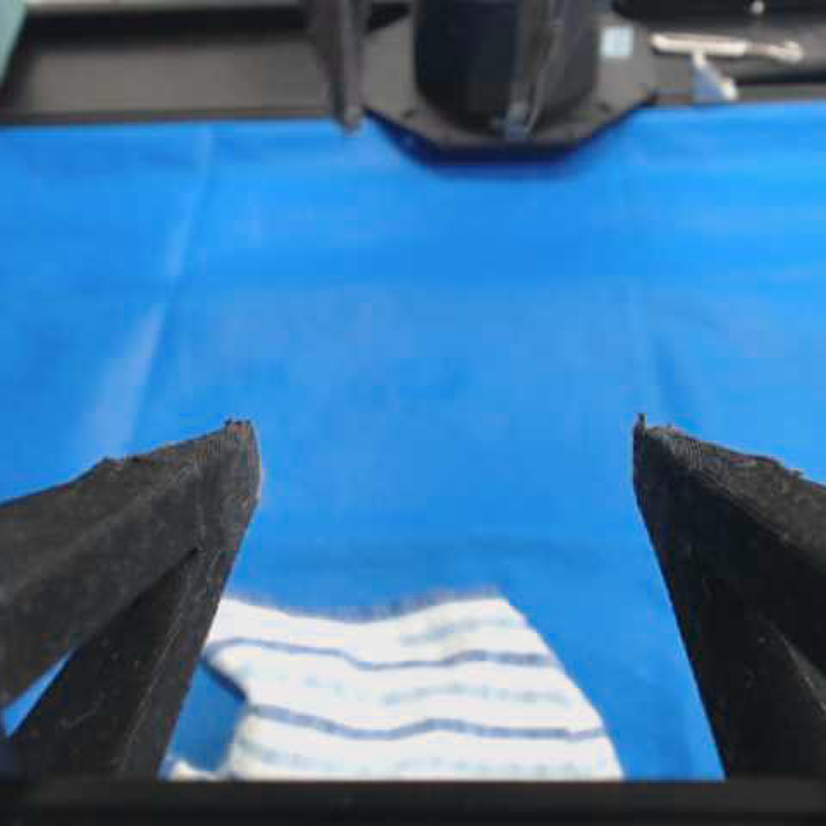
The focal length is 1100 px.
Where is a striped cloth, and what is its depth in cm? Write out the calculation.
Pixel: (432, 689)
Edges: (236, 687), (575, 687)
Span in pixels = 575 - 236 = 339 px
Actual span: about 14.0 cm
Distance from the camera = focal length * actual span / span in pixels = 1100 * 14.0 / 339 = 45.4 cm
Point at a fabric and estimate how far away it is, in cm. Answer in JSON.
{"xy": [444, 339], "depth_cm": 61.7}
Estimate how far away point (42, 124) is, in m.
0.798
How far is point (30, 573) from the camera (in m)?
0.098
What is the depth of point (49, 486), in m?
0.558
